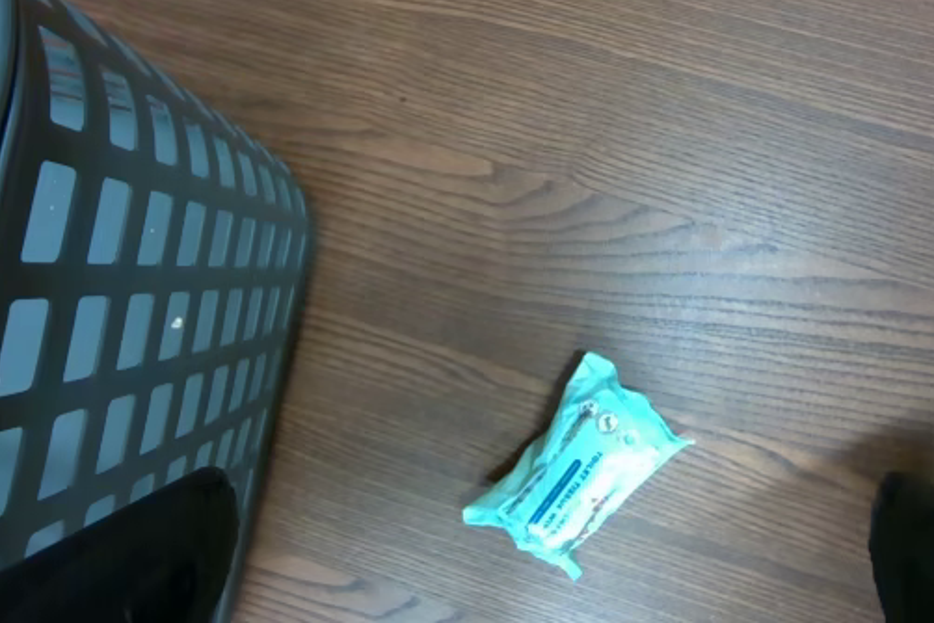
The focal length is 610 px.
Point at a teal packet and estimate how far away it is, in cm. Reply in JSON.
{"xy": [607, 443], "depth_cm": 35.7}
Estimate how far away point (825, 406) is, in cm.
38.5
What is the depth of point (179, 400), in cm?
25.0
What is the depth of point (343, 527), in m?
0.40
